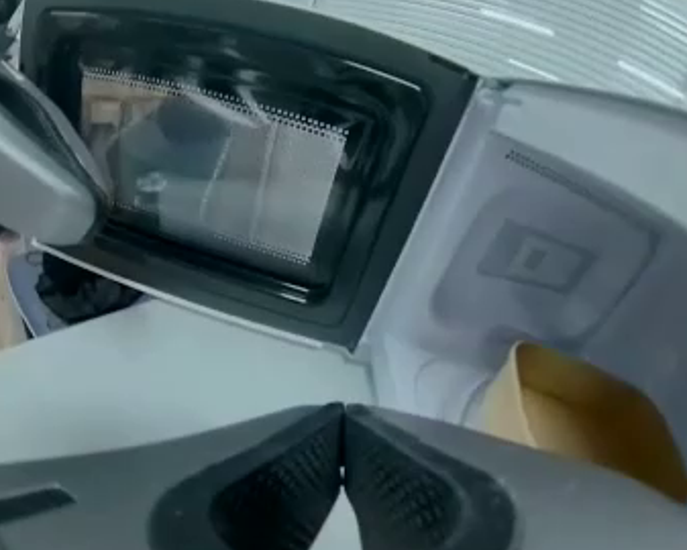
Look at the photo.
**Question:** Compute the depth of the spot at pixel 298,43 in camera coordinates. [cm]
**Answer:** Roughly 14.4cm

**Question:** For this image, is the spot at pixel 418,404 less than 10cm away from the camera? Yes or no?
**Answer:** No

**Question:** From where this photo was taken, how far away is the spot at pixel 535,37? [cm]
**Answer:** Roughly 51.6cm

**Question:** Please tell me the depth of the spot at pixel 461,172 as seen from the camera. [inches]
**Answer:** Roughly 6.9in

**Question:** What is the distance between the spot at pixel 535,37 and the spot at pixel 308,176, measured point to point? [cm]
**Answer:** Roughly 73.1cm

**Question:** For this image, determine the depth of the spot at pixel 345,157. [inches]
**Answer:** Roughly 7.7in

